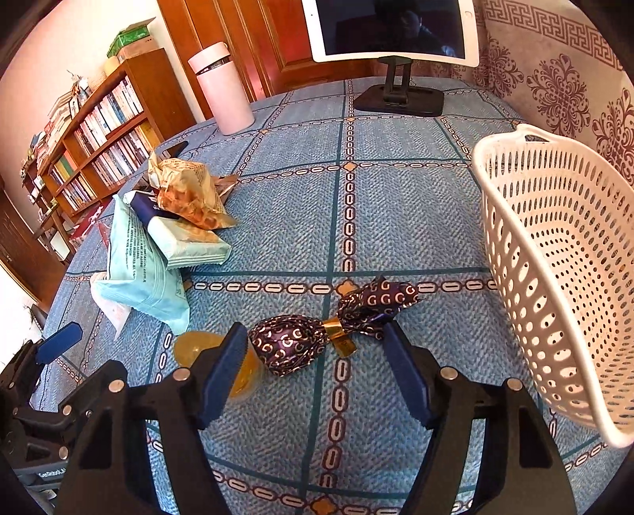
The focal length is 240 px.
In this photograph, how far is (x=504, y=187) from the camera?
10.6cm

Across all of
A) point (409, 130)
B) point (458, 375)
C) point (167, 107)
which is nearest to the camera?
point (458, 375)

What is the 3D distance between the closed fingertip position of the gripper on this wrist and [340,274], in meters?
0.039

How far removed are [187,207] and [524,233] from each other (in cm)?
19.1

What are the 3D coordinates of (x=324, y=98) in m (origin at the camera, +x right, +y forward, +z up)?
(0.016, 0.368, 0.295)

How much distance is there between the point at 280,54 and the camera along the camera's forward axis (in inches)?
26.22

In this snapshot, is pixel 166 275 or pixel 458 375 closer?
pixel 458 375

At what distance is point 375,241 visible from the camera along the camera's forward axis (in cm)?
16.0

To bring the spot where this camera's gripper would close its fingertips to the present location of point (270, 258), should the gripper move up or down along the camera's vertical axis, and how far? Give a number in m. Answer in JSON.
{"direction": "up", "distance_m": 0.039}

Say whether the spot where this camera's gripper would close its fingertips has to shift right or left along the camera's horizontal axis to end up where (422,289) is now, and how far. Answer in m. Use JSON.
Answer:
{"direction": "right", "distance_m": 0.061}

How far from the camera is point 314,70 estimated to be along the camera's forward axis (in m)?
0.712

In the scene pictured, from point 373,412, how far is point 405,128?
28.9 cm

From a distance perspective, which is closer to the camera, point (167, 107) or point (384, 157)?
point (384, 157)

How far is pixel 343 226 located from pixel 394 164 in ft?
0.297

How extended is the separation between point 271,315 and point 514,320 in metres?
0.137

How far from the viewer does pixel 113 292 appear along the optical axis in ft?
0.360

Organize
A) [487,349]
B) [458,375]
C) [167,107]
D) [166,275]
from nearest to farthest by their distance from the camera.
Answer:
[458,375] < [487,349] < [166,275] < [167,107]

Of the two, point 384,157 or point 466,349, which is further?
point 384,157

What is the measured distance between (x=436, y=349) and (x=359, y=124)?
272mm

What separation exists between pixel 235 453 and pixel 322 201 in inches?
7.43

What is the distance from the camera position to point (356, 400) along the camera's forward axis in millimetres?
106

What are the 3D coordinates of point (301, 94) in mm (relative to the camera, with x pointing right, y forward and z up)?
(-28, 410, 342)

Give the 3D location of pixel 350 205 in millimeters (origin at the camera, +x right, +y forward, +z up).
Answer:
(27, 186, 44)

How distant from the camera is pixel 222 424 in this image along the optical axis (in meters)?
0.109

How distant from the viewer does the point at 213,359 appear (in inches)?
3.09

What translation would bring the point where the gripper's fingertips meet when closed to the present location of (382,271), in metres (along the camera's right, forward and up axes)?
(0.040, 0.016, 0.031)

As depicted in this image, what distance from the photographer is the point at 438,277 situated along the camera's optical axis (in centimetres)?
13.4
